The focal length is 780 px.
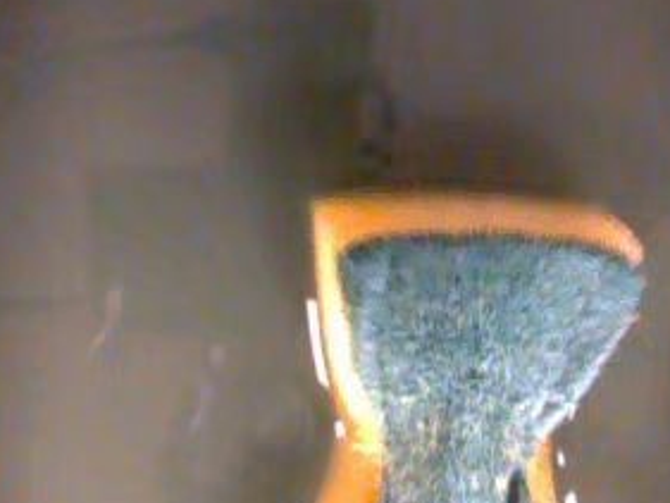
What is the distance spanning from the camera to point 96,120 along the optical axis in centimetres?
14.4

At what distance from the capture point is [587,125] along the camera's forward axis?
14.7 cm

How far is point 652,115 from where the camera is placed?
0.483 feet

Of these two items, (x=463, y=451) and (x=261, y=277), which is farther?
(x=261, y=277)

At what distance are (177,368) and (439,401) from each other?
0.182 ft

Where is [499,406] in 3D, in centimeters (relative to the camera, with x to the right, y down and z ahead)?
(2.7, 2.5, 12.9)

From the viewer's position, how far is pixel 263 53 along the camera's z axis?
5.59 inches

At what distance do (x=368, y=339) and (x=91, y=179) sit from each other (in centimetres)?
6.1

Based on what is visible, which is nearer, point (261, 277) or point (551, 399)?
point (551, 399)

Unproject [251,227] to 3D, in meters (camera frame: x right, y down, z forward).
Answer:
(-0.016, -0.005, 0.150)

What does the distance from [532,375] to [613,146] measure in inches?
1.98

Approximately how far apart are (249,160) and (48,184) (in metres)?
0.038

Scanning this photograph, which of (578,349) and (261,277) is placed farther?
(261,277)

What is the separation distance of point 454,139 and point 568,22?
0.101ft

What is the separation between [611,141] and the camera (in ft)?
0.487

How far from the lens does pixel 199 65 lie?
0.142 metres

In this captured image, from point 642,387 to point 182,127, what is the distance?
0.107m

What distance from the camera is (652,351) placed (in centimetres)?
16.0

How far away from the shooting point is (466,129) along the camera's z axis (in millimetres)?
147

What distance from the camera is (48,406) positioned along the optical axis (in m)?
0.158

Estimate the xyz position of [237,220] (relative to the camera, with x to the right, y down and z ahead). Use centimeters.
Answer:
(-1.9, -0.6, 15.0)
